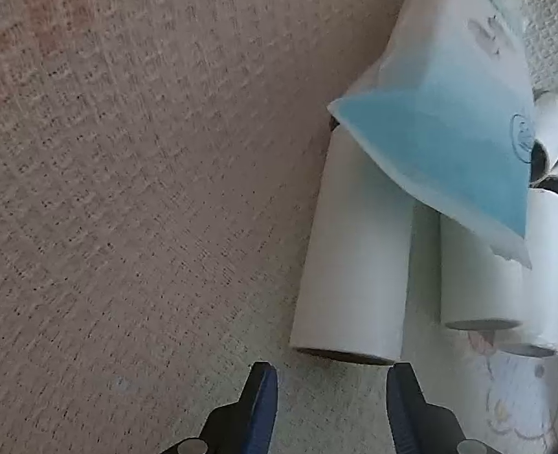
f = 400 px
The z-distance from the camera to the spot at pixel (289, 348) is 6.5 in.
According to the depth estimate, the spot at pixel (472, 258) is 7.0 in from the camera.
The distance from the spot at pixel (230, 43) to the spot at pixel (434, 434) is 6.2 in.
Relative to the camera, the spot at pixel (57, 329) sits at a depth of 5.2 in.
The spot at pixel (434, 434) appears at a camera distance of 3.0 in.
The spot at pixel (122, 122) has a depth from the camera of 5.4 in.
